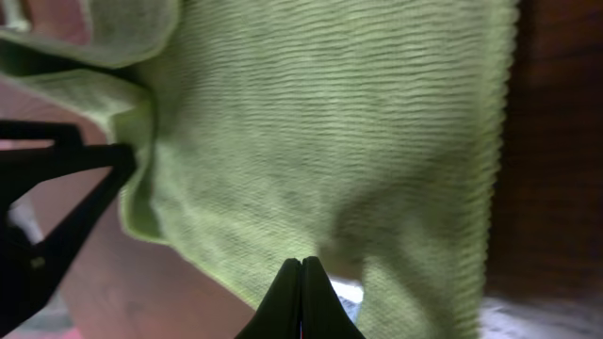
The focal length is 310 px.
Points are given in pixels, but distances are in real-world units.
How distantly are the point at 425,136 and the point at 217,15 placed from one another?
86mm

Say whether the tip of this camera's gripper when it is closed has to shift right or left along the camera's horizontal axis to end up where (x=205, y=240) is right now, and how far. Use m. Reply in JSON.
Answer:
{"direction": "left", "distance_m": 0.048}

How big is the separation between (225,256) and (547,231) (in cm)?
12.6

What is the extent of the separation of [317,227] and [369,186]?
1.02 inches

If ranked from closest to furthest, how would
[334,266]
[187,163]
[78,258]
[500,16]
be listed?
1. [500,16]
2. [334,266]
3. [187,163]
4. [78,258]

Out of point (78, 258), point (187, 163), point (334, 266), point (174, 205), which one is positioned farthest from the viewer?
point (78, 258)

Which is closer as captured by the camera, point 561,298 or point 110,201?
point 561,298

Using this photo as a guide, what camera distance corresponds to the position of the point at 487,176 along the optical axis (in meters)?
0.069

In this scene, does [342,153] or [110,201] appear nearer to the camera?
[342,153]

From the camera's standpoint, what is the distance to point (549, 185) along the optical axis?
63 millimetres

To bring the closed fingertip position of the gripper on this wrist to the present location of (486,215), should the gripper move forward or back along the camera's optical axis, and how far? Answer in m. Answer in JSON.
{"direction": "back", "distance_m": 0.023}

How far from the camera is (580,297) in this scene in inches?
2.55

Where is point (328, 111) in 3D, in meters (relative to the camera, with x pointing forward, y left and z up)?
(0.091, -0.009, 0.017)

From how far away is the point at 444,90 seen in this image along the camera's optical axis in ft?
0.229

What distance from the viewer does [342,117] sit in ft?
0.289

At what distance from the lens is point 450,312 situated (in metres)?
0.081

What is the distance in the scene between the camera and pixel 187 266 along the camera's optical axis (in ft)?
0.619

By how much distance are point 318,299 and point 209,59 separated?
0.097m

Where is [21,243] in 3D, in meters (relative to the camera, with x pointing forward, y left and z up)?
(0.117, 0.107, -0.029)

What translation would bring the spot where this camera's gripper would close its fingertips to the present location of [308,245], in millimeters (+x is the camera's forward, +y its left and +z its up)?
(14, -4, 8)

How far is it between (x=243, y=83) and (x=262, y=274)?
80mm

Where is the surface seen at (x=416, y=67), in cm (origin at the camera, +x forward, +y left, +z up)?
(7.2, -2.8, 2.4)

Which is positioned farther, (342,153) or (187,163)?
(187,163)

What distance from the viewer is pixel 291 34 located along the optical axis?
0.303 ft

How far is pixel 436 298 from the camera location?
0.082 metres

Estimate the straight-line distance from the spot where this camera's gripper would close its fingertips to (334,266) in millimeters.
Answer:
15
